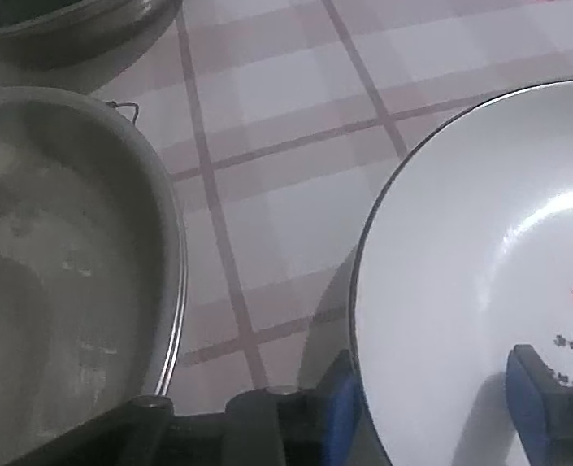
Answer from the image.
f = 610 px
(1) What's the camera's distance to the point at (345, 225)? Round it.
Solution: 0.21 metres
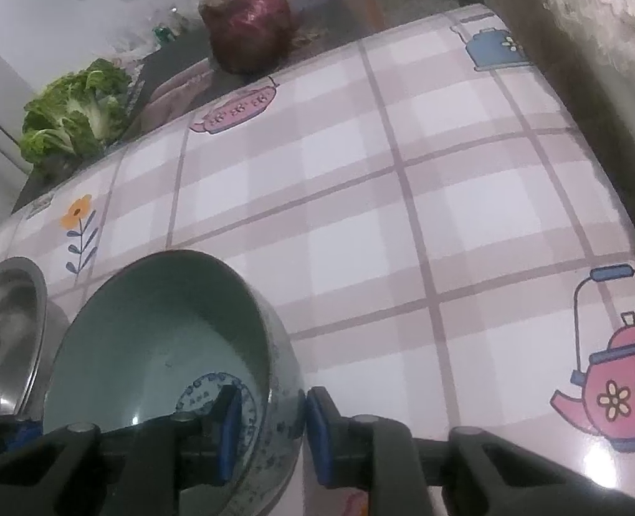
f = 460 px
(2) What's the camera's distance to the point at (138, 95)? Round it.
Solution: 0.57 metres
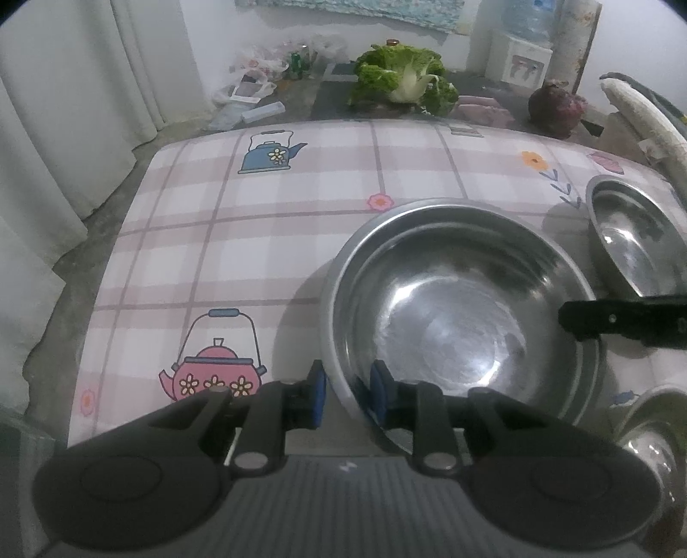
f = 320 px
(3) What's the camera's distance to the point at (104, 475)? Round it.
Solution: 0.04 metres
